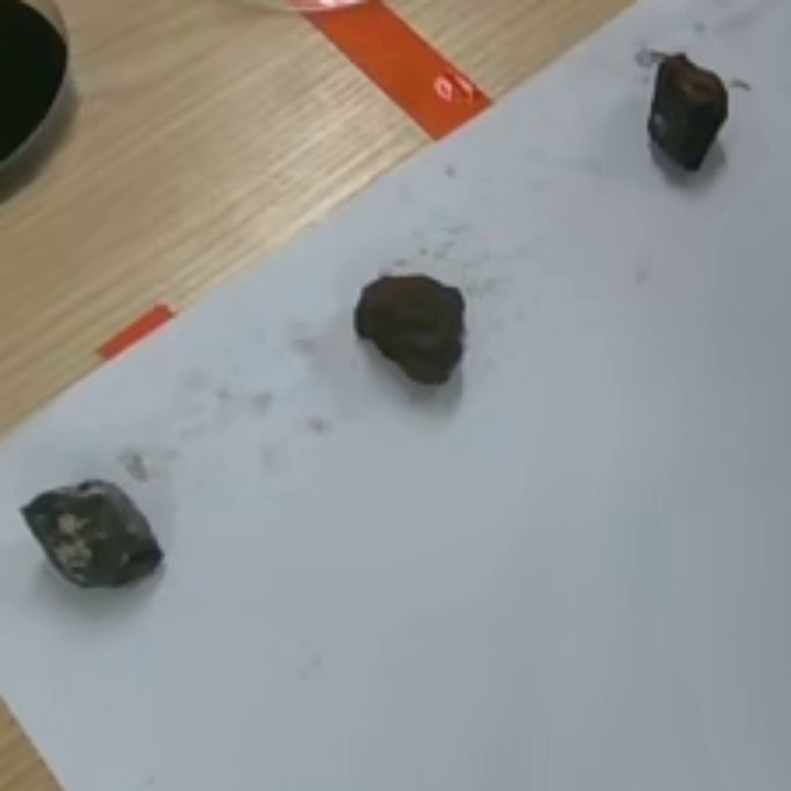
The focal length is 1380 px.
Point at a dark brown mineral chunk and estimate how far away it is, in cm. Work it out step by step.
Pixel: (404, 316)
Edges: (357, 304), (461, 345)
Span in pixels = √((461 − 357)² + (345 − 304)²) = 112 px
Physical span ≈ 2.6 cm
Distance from the camera = focal length × physical span ÷ span in pixels = 1380 × 2.6 ÷ 112 = 32.0 cm
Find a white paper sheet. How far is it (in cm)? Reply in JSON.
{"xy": [631, 701], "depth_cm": 28.1}
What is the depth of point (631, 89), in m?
0.37
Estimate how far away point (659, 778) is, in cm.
27.3
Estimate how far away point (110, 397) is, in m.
0.32
